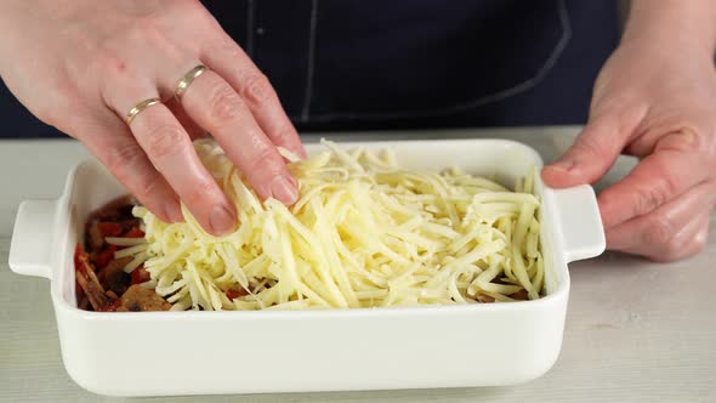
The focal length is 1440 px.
Is the shredded cheese pile near (351,238) less than 45cm away from where the picture was taken?
Options: No | Yes
No
What's the camera depth reading for the baking dish handle near (33,238)?
Options: 44.0cm | 66.6cm
66.6cm
The white ceramic baking dish near (311,334) — depth?
Options: 34.8cm | 61.5cm
61.5cm
What's the range from the camera to point (534,211)?
Options: 325.6cm | 70.5cm | 699.6cm | 151.6cm
70.5cm
Say how much deeper point (13,131) sits than point (351,203).
Options: 31.4cm | 56.3cm | 9.8cm | 17.6cm
31.4cm
If you stretched a string from the white ceramic baking dish near (311,334) straight to the baking dish handle near (33,238), how long would it be?
Options: 8.3cm | 4.8cm | 25.4cm | 14.5cm
14.5cm
